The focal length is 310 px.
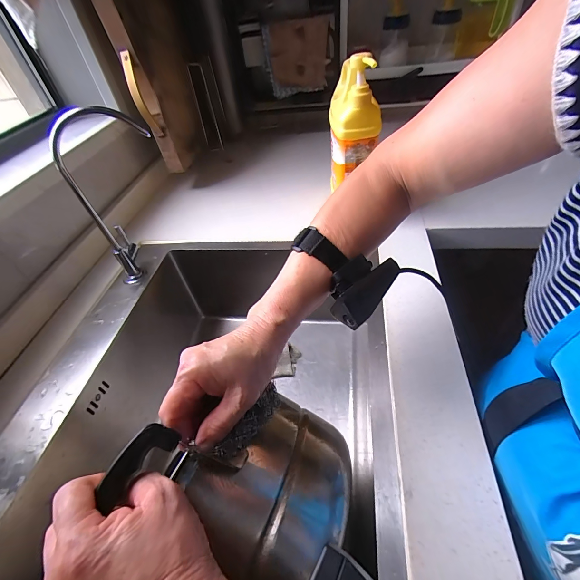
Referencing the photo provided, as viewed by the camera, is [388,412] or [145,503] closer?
[145,503]

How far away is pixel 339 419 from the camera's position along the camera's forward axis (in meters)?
0.515

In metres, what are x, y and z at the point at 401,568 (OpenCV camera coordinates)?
(0.087, 0.218, 0.244)

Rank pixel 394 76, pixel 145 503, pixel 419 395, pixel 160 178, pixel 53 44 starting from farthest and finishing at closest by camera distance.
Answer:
1. pixel 394 76
2. pixel 160 178
3. pixel 53 44
4. pixel 419 395
5. pixel 145 503

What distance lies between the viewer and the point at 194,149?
2.598 ft

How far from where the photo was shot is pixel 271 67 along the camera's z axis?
0.823 m

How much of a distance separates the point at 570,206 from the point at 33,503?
0.541 metres

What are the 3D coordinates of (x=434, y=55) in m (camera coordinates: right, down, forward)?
(0.391, -0.635, 0.848)

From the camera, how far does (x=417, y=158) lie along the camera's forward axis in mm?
252

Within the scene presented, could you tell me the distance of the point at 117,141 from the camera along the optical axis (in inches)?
24.96

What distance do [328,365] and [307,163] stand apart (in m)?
0.578

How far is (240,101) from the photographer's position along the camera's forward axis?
41.12 inches

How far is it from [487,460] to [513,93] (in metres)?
0.299

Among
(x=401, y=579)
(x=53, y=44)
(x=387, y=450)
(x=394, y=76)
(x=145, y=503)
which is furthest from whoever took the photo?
(x=394, y=76)

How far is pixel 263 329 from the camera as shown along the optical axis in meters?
0.255

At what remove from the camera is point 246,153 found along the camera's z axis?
91.7 centimetres

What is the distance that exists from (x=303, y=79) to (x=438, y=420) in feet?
2.910

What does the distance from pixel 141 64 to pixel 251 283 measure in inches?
20.43

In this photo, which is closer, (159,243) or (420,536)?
(420,536)

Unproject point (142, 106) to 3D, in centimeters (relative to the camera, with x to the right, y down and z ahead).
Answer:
(-27.7, -34.5, 58.8)

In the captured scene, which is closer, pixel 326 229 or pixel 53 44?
pixel 326 229

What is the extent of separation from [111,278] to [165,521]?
0.458 meters

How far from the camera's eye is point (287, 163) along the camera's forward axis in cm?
88.3
